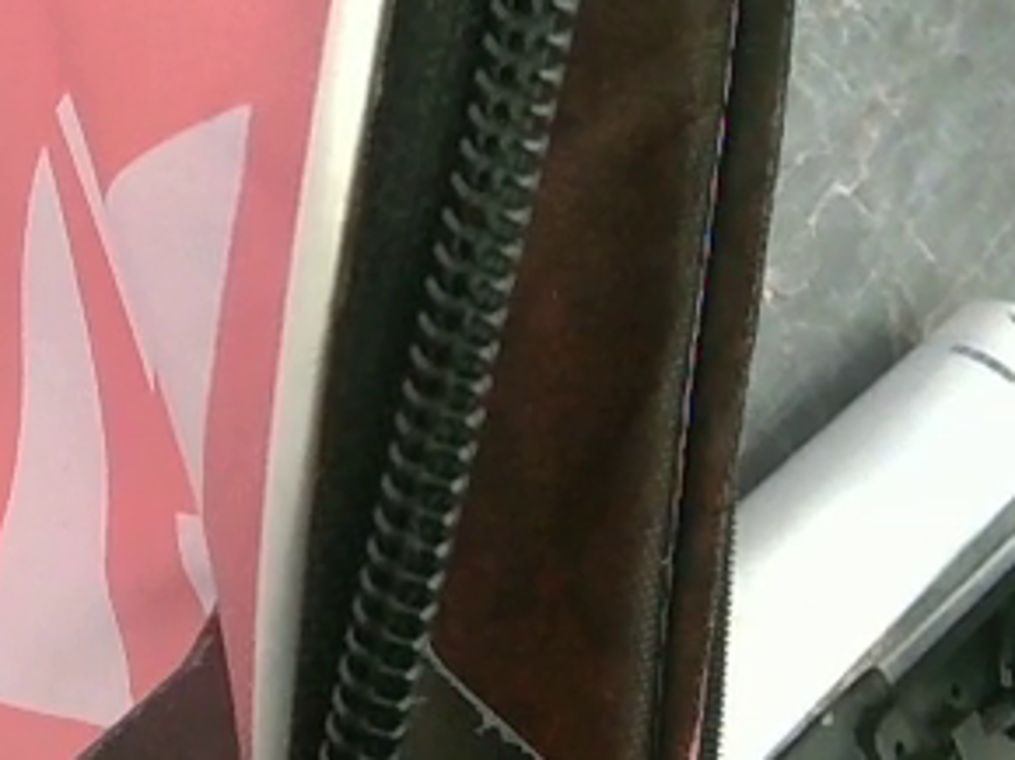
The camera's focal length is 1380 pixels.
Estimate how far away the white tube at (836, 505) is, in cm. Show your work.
Physical size ~ 6.5 cm
Edges: (788, 460), (925, 591)
Apparent size = sqrt((925 - 788)**2 + (591 - 460)**2) = 190 px
Depth = focal length * physical size / apparent size = 1380 * 6.5 / 190 = 47.2 cm
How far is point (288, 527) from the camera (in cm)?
8.1
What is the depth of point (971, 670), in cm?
56.0
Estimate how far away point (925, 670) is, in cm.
55.1
